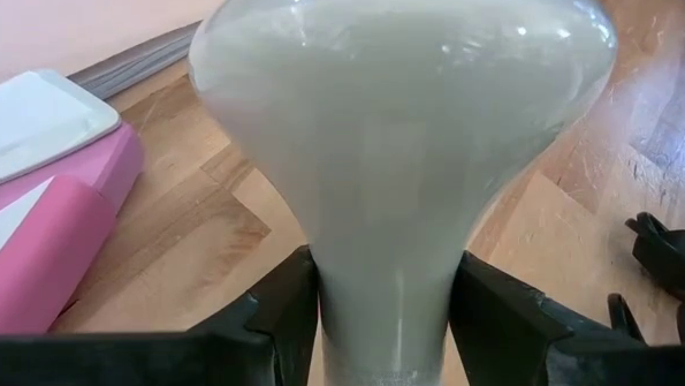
Prompt: At what distance from the camera does the round globe seen at (403, 91) appear?
Response: Around 6.1 cm.

Prompt: Give me the depth of the point at (31, 52).
Response: Close to 14.6 cm.

Prompt: Say which is nearer to the lens: the white frosted lightbulb seen at (403, 125) or the point at (157, 59).
Response: Going with the white frosted lightbulb seen at (403, 125).

Prompt: Estimate how far from the lens the point at (463, 46) is.
Response: I'd say 6.0 cm.

Prompt: In the actual world, the round globe seen at (403, 91) is how far from the white frosted lightbulb seen at (403, 125)?
Response: Best guess: 0.5 cm.

